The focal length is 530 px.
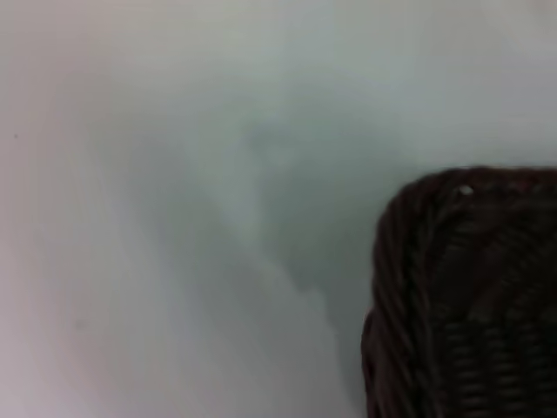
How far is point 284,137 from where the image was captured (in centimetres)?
31.0

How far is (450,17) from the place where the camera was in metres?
0.338

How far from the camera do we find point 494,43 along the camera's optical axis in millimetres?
336

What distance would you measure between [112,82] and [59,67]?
31 millimetres

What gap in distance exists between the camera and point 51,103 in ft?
0.999

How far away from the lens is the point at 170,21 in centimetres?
32.3

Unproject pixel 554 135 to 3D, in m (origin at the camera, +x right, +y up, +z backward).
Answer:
(0.170, 0.046, -0.323)

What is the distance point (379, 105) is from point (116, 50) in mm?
160

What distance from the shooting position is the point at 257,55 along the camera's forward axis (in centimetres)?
32.2

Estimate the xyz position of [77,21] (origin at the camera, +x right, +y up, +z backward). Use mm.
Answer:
(-115, 113, -317)

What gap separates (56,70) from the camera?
30.9 cm

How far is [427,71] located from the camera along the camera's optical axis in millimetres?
328

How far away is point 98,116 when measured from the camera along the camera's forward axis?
30.5cm

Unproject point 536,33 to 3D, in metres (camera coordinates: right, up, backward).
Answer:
(0.168, 0.114, -0.341)
